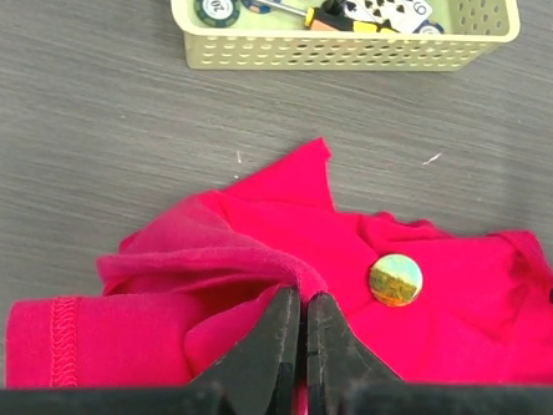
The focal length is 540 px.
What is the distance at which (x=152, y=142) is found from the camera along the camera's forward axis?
45.9 cm

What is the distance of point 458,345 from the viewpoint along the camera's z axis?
44.8cm

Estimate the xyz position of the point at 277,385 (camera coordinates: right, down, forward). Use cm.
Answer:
(0.0, 2.6, 7.8)

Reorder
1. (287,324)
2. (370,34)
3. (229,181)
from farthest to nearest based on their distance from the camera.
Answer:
(229,181)
(370,34)
(287,324)

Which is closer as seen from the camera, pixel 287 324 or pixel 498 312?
pixel 287 324

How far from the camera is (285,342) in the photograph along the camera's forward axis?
9.8cm

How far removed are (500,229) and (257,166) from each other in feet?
0.808

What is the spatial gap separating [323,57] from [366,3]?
0.092 m

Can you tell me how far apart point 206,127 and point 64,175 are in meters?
0.121

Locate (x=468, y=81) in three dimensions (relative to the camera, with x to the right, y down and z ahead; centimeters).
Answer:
(19.6, -12.8, 54.0)

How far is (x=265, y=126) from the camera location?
48.3 cm

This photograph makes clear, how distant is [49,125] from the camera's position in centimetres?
44.4

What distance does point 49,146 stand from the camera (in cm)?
44.1

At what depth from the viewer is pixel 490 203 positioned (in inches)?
20.42

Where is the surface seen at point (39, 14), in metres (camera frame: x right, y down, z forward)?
(-0.194, -0.158, 0.460)

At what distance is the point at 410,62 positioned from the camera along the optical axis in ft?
1.651

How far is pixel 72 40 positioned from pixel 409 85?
305mm

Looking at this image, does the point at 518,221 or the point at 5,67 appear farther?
the point at 518,221

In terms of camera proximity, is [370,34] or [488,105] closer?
[370,34]

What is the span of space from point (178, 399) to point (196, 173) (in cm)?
43.5

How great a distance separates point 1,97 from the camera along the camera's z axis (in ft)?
1.445

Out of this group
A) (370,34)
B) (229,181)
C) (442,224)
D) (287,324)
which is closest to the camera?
(287,324)

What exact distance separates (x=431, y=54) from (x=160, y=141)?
0.822 ft
